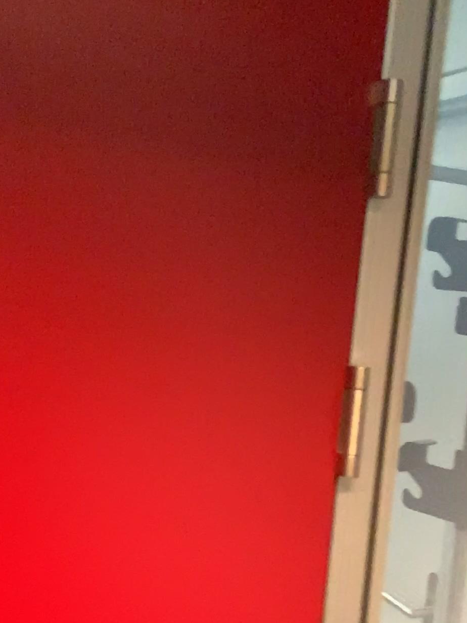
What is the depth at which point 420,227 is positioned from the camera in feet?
3.03

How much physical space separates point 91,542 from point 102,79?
0.43 m

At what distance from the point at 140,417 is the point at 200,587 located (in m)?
0.19

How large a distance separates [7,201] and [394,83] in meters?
0.43

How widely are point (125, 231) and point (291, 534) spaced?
370 mm

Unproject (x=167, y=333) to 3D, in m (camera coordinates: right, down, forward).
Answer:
(-0.06, 0.02, 0.78)

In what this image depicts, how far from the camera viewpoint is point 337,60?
2.73 feet

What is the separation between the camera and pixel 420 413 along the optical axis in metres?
1.76

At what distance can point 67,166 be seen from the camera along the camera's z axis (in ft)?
2.38

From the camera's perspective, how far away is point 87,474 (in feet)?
2.49

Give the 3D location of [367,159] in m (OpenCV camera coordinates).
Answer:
(0.14, -0.16, 0.86)

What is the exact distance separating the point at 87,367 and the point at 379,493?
1.21ft

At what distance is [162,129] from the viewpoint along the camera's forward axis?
30.0 inches

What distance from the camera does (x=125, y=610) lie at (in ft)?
2.58

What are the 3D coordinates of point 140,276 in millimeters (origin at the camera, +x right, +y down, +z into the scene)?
(-89, -33, 765)

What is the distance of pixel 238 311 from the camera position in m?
0.81

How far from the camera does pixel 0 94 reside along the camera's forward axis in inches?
27.4

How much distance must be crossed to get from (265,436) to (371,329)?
0.54ft
